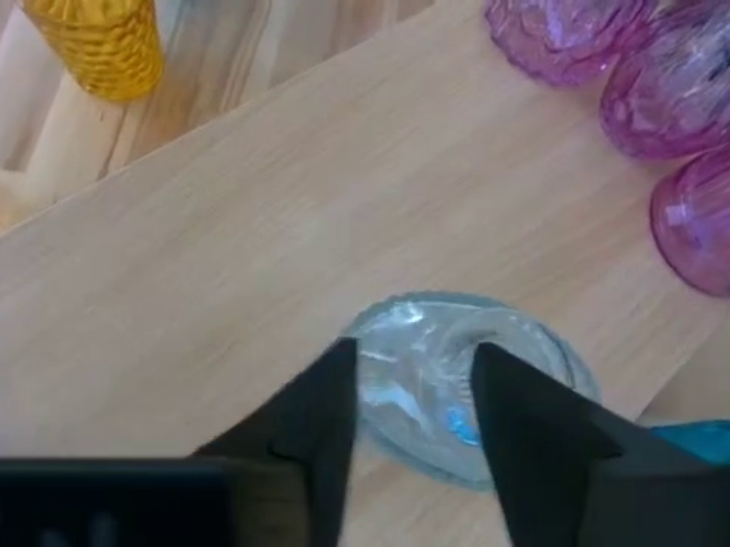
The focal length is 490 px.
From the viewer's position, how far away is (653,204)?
0.719 feet

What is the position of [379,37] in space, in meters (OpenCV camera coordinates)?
(0.006, -0.103, 0.214)

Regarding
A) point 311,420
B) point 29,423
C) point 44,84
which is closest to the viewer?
point 311,420

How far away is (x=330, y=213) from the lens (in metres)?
0.189

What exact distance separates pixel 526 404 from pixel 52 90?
0.371m

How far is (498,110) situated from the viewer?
0.711ft

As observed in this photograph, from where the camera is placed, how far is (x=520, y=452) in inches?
3.06

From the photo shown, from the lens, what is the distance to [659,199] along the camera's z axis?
0.714 ft

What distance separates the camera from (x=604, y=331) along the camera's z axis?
0.655ft

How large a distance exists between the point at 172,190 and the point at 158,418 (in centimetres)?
7.9

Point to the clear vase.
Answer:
(453,386)

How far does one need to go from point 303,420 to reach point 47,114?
346mm

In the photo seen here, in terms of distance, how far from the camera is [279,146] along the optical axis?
0.192 m

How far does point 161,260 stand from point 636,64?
0.205 metres

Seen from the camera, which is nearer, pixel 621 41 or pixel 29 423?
pixel 29 423

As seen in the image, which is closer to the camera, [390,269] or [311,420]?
[311,420]

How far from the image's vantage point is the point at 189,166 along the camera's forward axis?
0.183m

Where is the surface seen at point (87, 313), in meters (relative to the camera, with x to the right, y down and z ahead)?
(-0.091, 0.013, 0.163)
